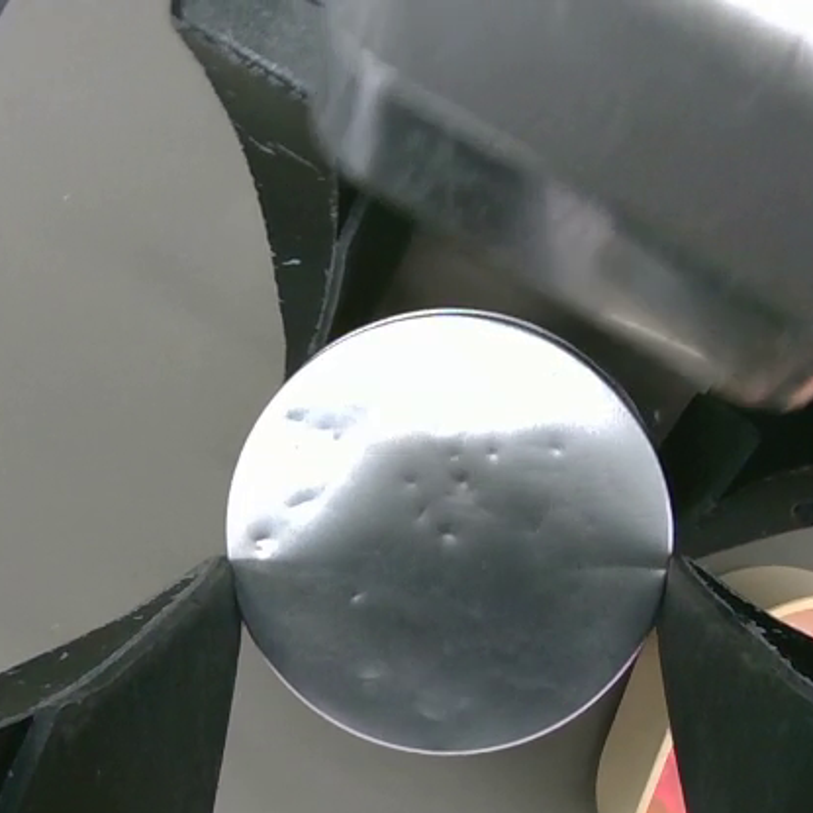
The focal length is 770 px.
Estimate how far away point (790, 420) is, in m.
0.135
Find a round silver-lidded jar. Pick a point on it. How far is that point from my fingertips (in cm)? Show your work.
Where the fingertips would meet: at (454, 581), depth ≈ 14.9 cm
Round silver-lidded jar: at (449, 529), depth ≈ 13.6 cm
Ahead = object depth − fingertip depth = 13.6 − 14.9 = -1.3 cm
Right of the fingertips ≈ -0.1 cm
Down from the fingertips ≈ -1.1 cm
Distance = √(ahead² + right² + down²) = √((-1.3)² + (-0.1)² + (-1.1)²) = 1.7 cm
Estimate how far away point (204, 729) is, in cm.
12.2
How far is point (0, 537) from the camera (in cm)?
19.8
